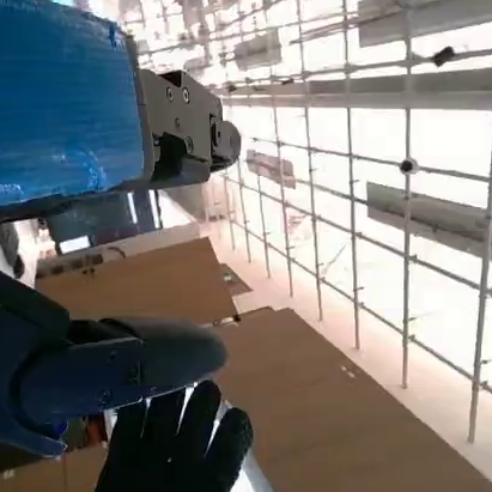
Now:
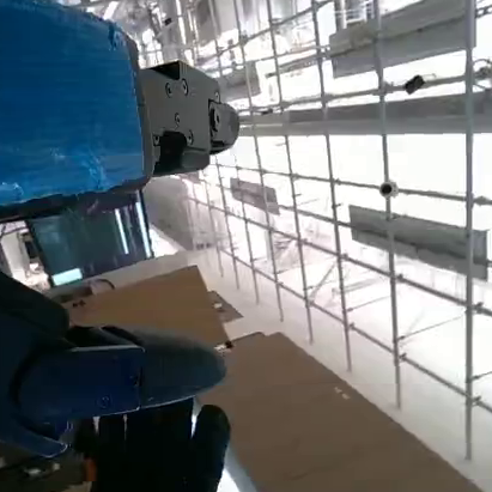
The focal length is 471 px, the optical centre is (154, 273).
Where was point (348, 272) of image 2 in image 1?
[362, 250]
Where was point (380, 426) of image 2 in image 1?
[383, 406]
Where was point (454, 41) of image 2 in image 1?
[490, 10]
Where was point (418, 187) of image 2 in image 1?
[440, 165]
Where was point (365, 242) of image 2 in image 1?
[381, 220]
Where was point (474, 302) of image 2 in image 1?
[489, 286]
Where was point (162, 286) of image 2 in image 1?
[172, 257]
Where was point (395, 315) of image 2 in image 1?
[407, 296]
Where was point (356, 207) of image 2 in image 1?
[374, 184]
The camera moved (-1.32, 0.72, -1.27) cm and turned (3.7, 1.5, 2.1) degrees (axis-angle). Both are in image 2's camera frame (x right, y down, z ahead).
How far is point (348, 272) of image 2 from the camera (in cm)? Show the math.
Match in image 1: (362, 250)
Lens distortion: small
With the camera's turn undone = (362, 250) rotated by (-3.7, -1.5, -2.1) degrees = (347, 273)
Disparity in x = 347 - 348 = -1 px, too small to triangulate
Estimated depth ≈ 366.7 cm
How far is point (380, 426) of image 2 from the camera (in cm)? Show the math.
Match in image 1: (383, 406)
Lens distortion: small
With the camera's turn undone = (383, 406) rotated by (-3.7, -1.5, -2.1) degrees = (378, 429)
Disparity in y = 429 - 426 = 3 px, too small to triangulate
Estimated depth ≈ 254.9 cm
